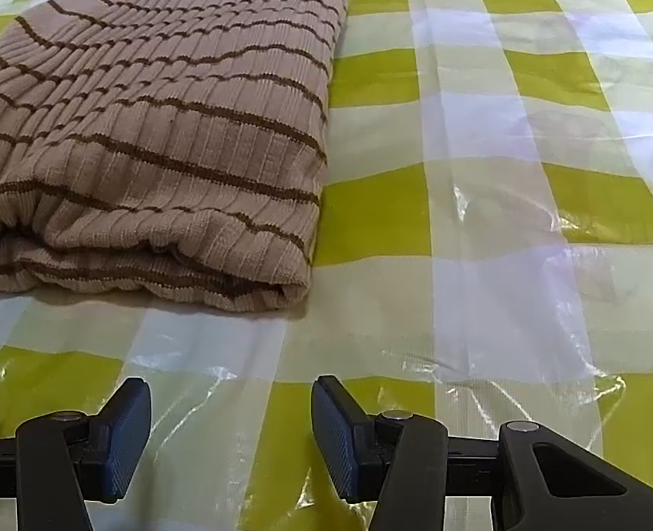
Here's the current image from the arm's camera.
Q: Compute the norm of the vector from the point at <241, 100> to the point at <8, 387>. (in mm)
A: 153 mm
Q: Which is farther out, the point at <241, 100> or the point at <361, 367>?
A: The point at <241, 100>
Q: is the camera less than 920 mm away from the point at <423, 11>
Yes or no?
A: Yes
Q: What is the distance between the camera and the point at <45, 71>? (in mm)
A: 274 mm
